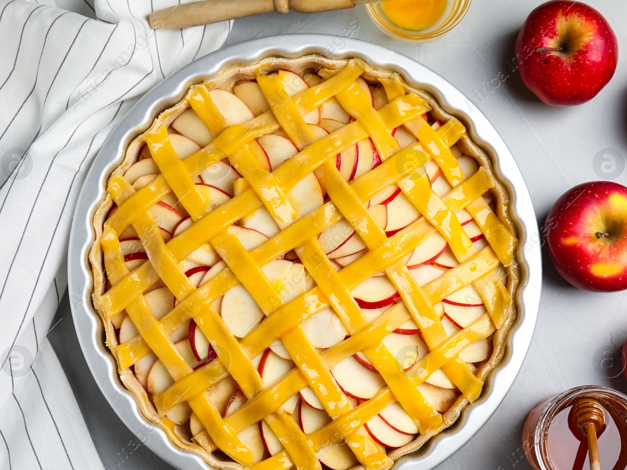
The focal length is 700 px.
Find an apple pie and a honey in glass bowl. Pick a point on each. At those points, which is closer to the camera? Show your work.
Apple pie: at (305, 270), depth ≈ 40.2 cm
Honey in glass bowl: at (571, 444), depth ≈ 45.6 cm
Depths: 40.2 < 45.6
Closer: apple pie
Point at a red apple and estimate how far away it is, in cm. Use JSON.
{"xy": [605, 236], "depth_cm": 45.2}
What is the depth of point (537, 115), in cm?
49.5
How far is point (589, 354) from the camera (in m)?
0.488
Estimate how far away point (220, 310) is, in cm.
40.4
